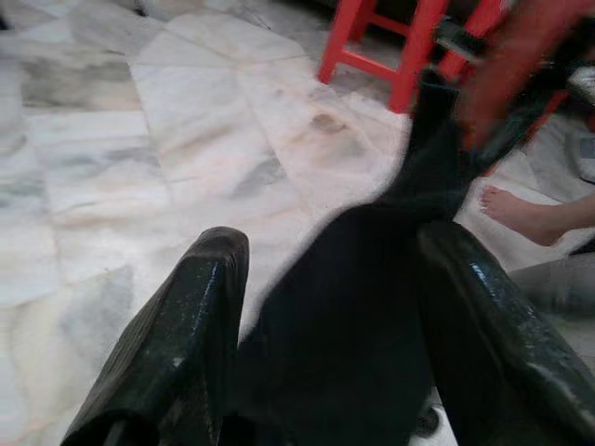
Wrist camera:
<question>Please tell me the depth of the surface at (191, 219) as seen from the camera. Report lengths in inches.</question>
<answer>36.2 inches</answer>
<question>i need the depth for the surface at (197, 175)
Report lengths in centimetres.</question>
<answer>99.4 centimetres</answer>
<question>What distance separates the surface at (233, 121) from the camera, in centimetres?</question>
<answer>112.7 centimetres</answer>
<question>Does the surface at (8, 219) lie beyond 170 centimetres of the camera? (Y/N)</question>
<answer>N</answer>
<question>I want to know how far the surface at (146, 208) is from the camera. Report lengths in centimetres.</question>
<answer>91.3 centimetres</answer>
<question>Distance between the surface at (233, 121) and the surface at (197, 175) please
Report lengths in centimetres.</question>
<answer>23.5 centimetres</answer>
